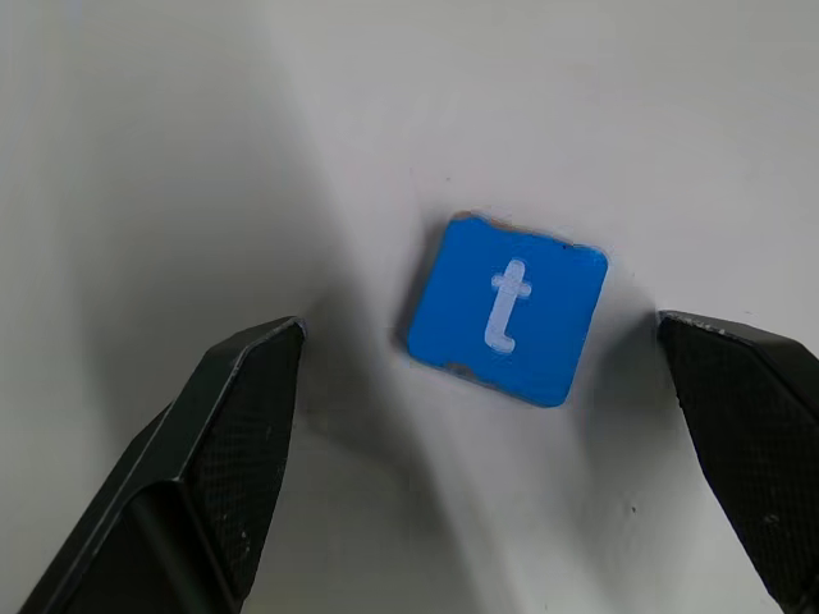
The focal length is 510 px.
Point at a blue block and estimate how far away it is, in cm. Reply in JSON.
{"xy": [502, 320], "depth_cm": 9.9}
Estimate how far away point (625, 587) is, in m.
0.095
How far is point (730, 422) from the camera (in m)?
0.078
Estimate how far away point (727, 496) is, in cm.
7.8
